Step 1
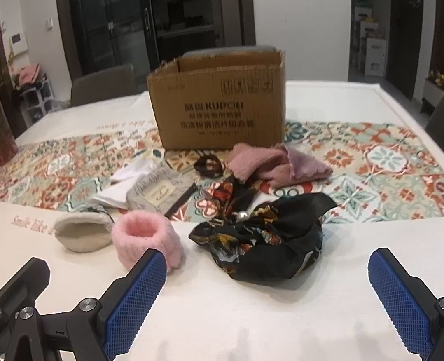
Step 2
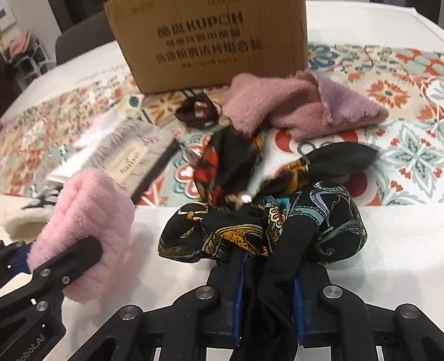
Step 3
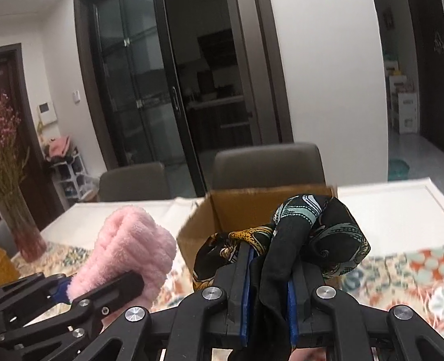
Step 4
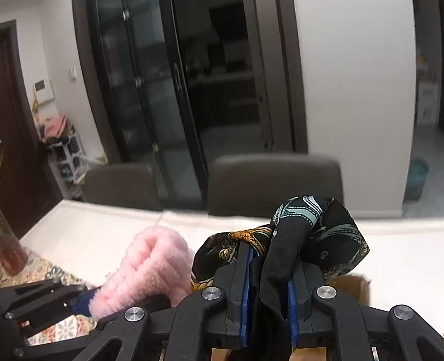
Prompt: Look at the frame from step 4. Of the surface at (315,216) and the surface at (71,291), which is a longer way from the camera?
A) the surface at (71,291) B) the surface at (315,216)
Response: A

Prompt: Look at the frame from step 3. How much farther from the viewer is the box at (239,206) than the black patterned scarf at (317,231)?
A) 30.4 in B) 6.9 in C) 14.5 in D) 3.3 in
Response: C

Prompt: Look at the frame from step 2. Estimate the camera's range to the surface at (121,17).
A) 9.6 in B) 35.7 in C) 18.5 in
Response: A

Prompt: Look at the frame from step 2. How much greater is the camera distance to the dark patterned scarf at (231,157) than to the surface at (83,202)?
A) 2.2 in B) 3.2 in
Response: A

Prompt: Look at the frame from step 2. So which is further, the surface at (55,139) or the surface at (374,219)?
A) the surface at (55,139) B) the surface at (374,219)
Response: A

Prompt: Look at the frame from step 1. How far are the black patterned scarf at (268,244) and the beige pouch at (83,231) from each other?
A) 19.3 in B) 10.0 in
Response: B

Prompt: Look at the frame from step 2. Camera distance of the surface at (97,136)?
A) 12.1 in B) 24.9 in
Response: A

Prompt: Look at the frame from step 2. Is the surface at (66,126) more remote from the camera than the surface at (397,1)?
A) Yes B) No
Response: B

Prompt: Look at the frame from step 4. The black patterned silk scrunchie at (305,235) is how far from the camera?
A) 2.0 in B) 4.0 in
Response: B

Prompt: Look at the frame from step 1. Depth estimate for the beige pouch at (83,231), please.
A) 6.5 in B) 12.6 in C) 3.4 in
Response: B

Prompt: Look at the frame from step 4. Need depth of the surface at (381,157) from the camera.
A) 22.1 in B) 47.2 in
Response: B

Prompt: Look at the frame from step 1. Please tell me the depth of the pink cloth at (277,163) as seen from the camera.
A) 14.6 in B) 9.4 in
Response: A

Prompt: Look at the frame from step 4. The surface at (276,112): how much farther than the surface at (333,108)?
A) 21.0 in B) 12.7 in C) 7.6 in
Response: B

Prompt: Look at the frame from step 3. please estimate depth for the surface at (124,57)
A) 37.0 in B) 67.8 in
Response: B

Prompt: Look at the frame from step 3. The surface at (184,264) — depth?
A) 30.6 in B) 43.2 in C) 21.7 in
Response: C

